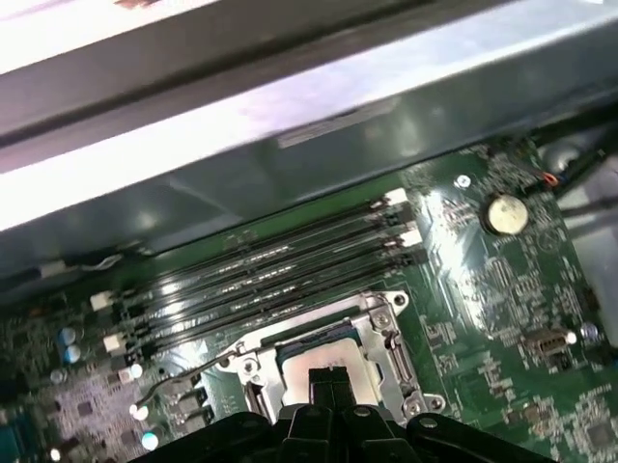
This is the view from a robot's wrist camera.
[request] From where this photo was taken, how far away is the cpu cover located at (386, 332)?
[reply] about 191 mm
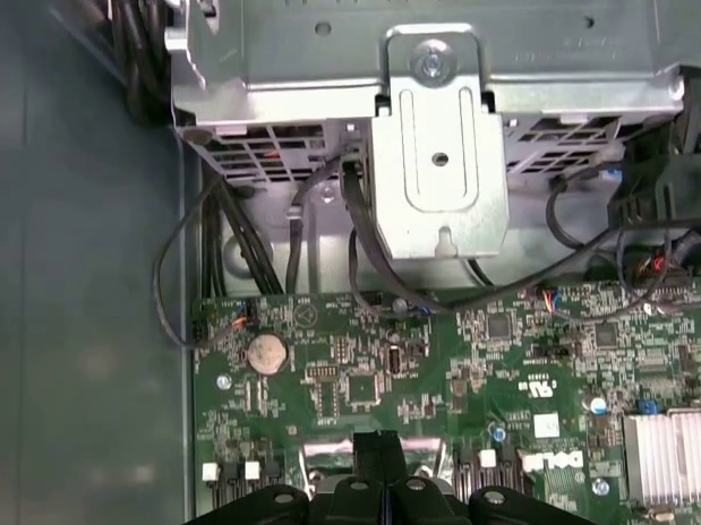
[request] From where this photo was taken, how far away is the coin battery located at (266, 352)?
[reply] about 231 mm
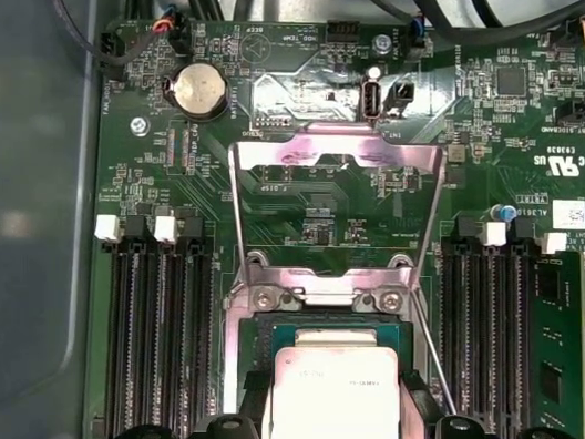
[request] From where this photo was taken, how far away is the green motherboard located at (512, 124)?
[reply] about 169 mm
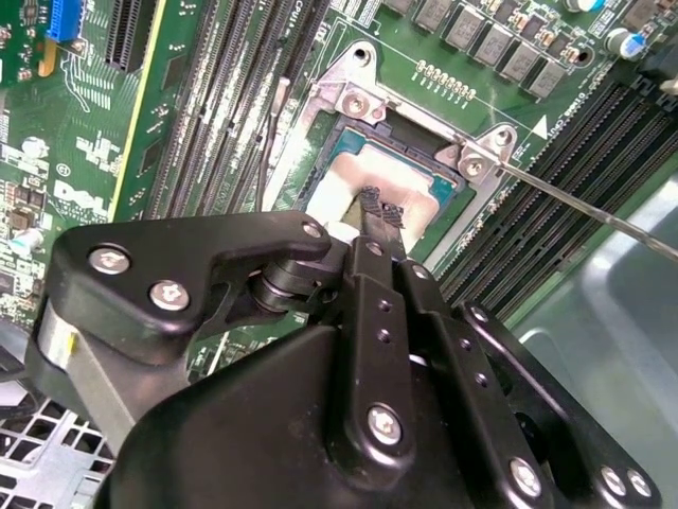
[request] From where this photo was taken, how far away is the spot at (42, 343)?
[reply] about 74 mm
